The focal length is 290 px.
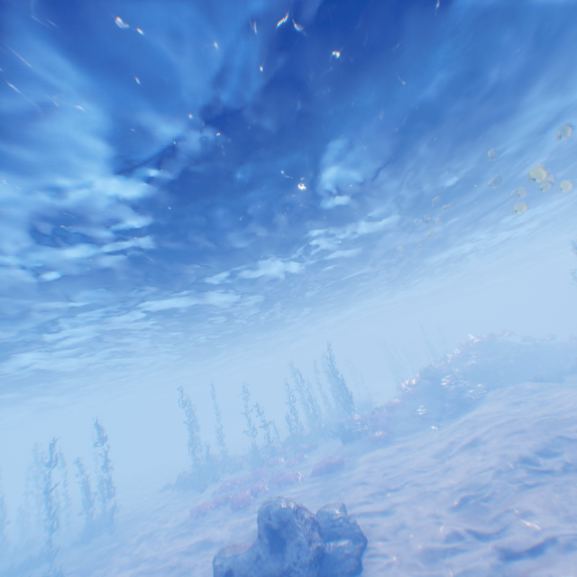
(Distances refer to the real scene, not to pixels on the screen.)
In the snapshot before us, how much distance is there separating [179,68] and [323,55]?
3296 mm

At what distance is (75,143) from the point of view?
6.98m

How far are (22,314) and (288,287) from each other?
51.3ft

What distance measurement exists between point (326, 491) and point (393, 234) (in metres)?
15.6

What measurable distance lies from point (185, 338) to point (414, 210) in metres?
22.7

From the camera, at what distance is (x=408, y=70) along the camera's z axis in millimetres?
7871

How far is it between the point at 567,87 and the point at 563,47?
8.38 feet

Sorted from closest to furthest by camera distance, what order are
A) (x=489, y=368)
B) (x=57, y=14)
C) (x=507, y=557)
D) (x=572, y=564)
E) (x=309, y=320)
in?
1. (x=57, y=14)
2. (x=572, y=564)
3. (x=507, y=557)
4. (x=489, y=368)
5. (x=309, y=320)

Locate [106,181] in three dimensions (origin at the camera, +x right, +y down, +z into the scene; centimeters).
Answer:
(-521, -307, 828)

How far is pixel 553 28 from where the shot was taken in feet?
26.2

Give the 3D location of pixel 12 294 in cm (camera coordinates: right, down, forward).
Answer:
(-1162, 25, 1213)

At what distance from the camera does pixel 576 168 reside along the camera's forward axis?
17.7 meters

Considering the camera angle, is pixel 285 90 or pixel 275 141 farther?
pixel 275 141

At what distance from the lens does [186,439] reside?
76.6 metres

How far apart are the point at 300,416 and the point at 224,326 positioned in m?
29.2

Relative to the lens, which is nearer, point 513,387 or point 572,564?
point 572,564

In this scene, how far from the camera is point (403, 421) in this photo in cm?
2203

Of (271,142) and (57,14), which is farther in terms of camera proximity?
(271,142)

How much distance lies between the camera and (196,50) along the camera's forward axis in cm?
595

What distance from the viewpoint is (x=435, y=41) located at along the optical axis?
732cm

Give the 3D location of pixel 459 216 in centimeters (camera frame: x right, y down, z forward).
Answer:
(1154, -484, 1948)

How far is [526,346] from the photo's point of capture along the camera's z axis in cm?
2852

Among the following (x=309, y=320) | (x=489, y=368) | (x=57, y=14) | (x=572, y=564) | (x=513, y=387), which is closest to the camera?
(x=57, y=14)
